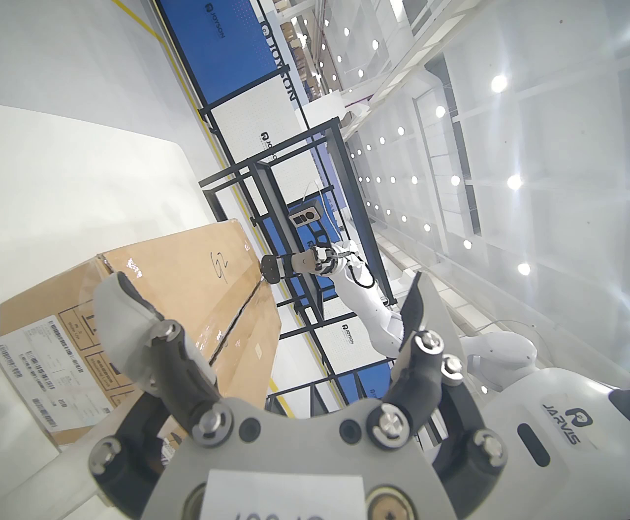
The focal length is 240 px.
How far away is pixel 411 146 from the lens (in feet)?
16.949

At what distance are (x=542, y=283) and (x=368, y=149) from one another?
4599 millimetres

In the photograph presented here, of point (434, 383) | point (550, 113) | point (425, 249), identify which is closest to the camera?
point (434, 383)

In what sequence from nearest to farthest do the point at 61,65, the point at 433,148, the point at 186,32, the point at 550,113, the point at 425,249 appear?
the point at 61,65
the point at 186,32
the point at 550,113
the point at 433,148
the point at 425,249

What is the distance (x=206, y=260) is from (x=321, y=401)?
1.852 metres

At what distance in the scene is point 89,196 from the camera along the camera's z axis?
334 mm

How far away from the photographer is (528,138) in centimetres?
329.2

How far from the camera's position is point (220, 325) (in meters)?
0.266

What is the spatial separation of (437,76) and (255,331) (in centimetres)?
578.1

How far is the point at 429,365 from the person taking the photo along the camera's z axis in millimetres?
73

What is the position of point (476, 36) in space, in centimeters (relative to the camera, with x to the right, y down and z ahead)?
(270.6, -351.6, 326.0)

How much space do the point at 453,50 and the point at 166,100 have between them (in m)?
4.625

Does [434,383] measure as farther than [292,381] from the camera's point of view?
No

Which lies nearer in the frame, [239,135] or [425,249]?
[239,135]

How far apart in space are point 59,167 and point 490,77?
5279mm

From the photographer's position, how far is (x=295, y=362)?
2.691 metres

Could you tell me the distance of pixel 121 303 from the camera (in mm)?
82

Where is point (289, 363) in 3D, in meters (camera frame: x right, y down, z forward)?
(-0.128, 1.071, 2.537)

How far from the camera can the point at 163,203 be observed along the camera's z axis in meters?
0.506

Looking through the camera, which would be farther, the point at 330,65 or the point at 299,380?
the point at 330,65

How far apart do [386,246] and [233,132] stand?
16.362ft

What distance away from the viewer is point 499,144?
3676 mm

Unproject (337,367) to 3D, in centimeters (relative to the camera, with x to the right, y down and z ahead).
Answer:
(56.2, 156.4, 355.9)
